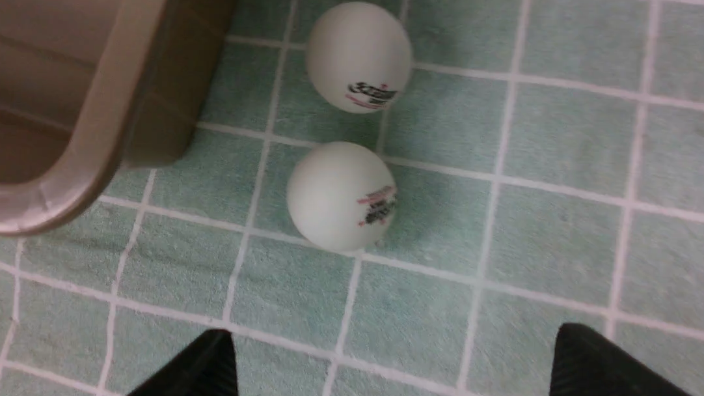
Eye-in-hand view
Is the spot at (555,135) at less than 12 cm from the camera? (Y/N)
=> N
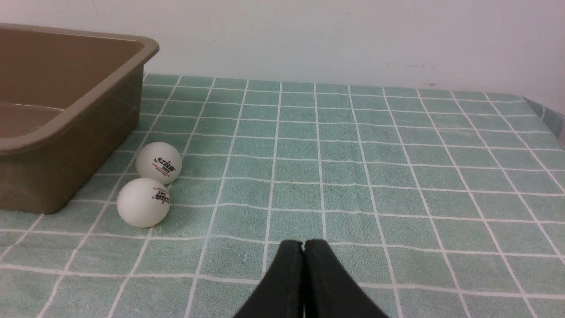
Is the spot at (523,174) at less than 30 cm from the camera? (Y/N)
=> N
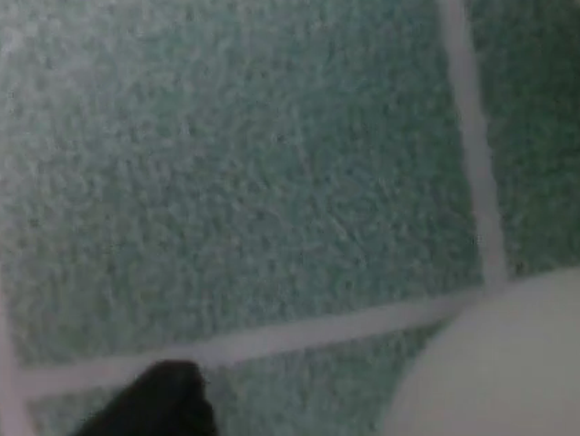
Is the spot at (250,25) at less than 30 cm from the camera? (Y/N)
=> Y
